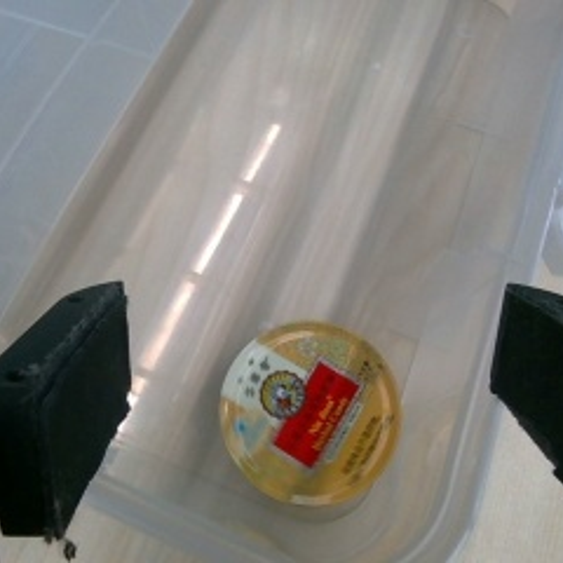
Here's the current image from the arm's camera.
[request] Give your best guess for how wide the round gold-lidded jar is.
[reply] Roughly 7.4 cm
[request] Could you estimate how far the round gold-lidded jar is from the camera?
[reply] Roughly 21.0 cm
